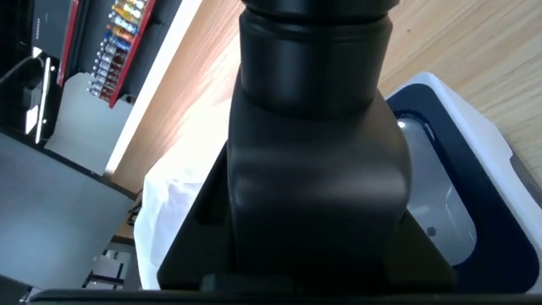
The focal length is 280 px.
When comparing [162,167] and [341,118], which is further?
[162,167]

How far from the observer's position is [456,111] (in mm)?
122

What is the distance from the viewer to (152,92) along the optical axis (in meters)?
0.42

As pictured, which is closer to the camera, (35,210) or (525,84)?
(525,84)

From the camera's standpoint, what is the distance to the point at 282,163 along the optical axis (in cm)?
5.7

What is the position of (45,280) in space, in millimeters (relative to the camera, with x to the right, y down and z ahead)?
(-617, 342, 767)

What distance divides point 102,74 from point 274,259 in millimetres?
2476

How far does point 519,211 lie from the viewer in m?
0.10

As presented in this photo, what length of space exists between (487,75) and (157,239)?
1.326 feet

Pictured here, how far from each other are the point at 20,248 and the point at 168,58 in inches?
26.43

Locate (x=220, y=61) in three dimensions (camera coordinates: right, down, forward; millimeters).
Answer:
(-90, -163, 495)

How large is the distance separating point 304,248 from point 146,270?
1.195ft

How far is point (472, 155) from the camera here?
0.11m

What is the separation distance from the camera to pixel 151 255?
376mm

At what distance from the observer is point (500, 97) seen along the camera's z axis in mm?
171

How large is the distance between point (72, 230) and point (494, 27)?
0.80 metres

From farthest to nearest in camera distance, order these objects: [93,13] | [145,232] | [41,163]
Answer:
[93,13], [41,163], [145,232]

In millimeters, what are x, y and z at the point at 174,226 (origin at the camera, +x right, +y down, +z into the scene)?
(-147, 109, 423)

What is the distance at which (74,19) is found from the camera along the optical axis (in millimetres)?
1759

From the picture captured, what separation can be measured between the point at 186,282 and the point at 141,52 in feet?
7.59

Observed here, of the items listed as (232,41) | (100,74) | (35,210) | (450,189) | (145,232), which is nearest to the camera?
(450,189)

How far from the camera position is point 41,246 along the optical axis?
681mm

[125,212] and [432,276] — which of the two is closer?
[432,276]
